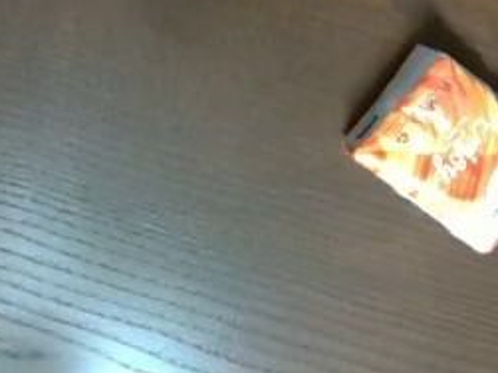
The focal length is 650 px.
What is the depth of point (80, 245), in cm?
27.4
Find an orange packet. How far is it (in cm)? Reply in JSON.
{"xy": [443, 139], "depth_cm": 24.7}
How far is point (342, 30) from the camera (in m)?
0.267
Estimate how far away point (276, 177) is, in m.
0.275
